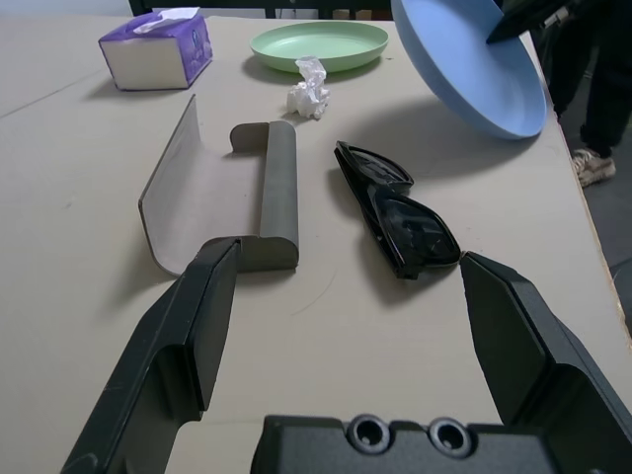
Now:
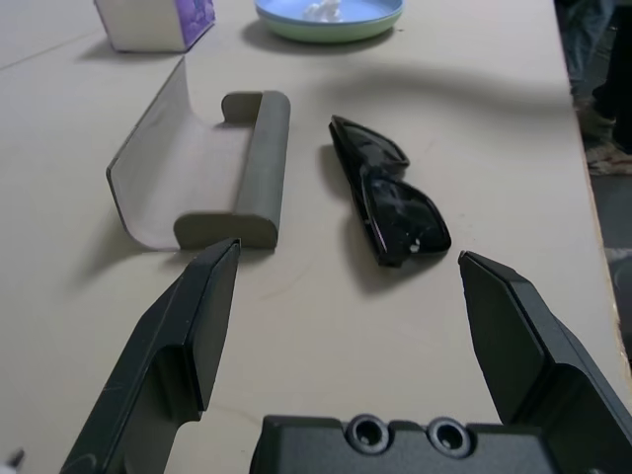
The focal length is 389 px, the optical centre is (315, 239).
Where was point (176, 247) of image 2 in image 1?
hidden
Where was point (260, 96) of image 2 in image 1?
[267, 126]
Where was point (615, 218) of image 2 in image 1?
[603, 226]
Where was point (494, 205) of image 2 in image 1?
[496, 217]
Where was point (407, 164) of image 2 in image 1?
[411, 183]
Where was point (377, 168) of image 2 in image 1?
[384, 187]
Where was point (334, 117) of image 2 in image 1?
[339, 142]
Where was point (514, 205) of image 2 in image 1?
[515, 216]
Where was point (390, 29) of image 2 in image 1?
[378, 58]
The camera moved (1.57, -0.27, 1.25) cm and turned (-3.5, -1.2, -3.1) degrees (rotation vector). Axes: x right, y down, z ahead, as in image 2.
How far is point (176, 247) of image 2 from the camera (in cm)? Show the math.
Match in image 1: hidden, so can't triangulate
Depth by eye: about 23.0 cm
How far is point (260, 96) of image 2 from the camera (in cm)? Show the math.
Match in image 1: (267, 126)
Lens distortion: small
Corrected for the turn = (267, 126) rotated by (3.5, 1.2, 3.1) degrees = (281, 98)
Disparity in x = 281 - 260 = 21 px
Pixels from centre = 281 - 315 = -34 px
Depth = (focal length * move right - pixels from centre * move ahead) / disparity = (389 * 1.57 - (-34) * 1.25) / 21 = (610.73 - (-42.5)) / 21 = 653.23 / 21 = 31.1 cm
